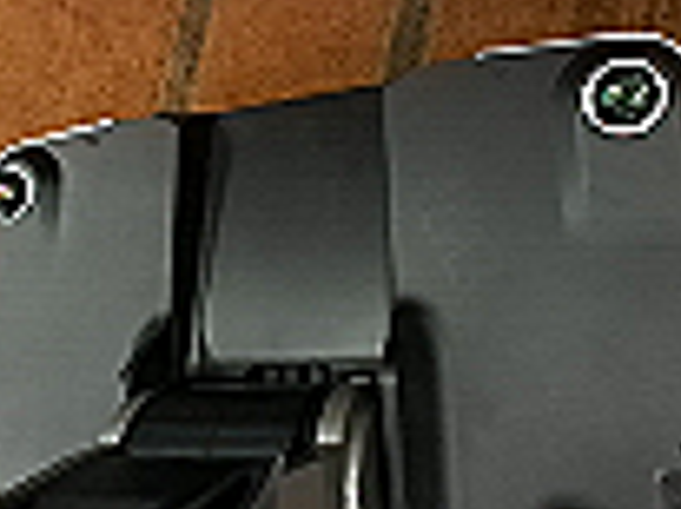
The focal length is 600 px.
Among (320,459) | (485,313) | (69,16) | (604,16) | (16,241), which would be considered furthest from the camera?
(69,16)

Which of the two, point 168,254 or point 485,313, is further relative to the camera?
point 168,254

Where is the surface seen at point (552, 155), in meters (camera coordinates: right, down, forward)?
(0.148, -0.070, 0.405)

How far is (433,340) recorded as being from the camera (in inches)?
16.44

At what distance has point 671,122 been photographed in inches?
14.96

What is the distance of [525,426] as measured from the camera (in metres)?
0.394

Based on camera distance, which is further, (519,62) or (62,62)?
(62,62)

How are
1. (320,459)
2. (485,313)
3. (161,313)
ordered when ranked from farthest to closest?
(161,313) > (485,313) > (320,459)

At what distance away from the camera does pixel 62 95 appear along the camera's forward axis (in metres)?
0.922

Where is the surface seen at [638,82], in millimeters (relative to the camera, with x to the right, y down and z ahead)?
(204, -118, 389)

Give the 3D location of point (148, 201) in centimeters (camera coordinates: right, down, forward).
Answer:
(-16.5, -4.7, 53.6)

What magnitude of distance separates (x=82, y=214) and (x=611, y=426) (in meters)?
0.467

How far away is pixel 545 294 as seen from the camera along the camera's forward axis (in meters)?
0.398

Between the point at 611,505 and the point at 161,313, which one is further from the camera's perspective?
the point at 161,313

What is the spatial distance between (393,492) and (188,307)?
0.755ft

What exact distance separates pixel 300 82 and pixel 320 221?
0.357 metres

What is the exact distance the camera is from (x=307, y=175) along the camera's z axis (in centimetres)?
50.0

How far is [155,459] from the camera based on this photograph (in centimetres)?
35.5

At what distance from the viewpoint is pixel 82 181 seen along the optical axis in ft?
1.842

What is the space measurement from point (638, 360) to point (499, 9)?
488 mm

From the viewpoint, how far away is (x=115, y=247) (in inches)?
21.25

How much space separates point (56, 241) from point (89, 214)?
1.57 inches

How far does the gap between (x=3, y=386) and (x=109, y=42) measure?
544mm
